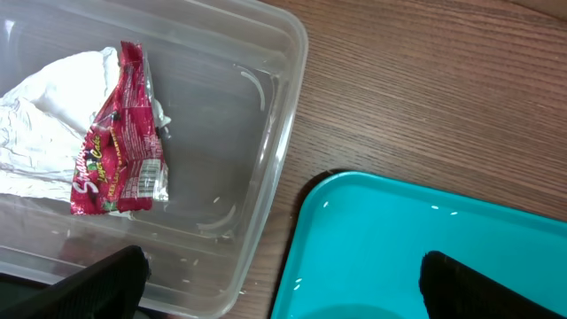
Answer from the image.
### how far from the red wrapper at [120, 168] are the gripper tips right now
18.2 cm.

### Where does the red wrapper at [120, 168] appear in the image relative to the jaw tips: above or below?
Above.

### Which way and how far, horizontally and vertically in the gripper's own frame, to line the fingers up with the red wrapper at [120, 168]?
12.7 cm to the left, 3.2 cm down.

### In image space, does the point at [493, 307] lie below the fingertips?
Yes.

